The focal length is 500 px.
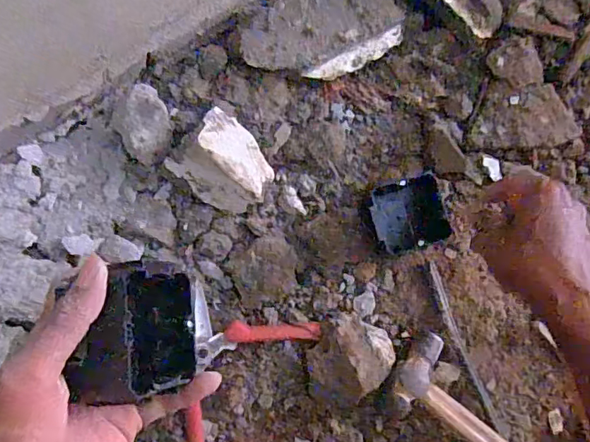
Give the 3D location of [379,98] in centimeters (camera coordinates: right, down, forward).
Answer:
(8.8, -12.7, 52.3)

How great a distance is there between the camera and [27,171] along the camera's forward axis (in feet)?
1.472

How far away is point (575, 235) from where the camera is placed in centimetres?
52.3

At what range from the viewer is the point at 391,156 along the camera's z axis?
52.1cm

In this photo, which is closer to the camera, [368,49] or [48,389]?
[48,389]

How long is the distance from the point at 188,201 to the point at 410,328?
0.835 feet

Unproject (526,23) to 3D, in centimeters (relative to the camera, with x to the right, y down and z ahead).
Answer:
(24.1, -20.6, 52.6)

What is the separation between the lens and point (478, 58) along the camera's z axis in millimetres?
522

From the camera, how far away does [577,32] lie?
1.764 ft

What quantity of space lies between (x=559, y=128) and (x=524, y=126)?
0.133 ft

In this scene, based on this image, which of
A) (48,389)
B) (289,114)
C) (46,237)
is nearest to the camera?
(48,389)

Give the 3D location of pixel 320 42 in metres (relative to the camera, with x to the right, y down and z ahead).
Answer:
(0.023, -0.164, 0.462)

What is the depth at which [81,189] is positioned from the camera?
46.5cm

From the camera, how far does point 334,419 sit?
0.485 metres

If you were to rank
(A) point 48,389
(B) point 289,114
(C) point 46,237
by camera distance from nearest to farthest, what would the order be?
(A) point 48,389
(C) point 46,237
(B) point 289,114

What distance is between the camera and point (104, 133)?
472 mm

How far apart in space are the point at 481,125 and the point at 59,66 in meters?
0.395

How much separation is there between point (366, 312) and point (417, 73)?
254mm

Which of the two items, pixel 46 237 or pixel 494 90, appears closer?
pixel 46 237

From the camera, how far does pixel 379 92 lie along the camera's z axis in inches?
20.61

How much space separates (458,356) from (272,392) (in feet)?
0.613

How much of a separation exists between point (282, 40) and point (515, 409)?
42.4 centimetres
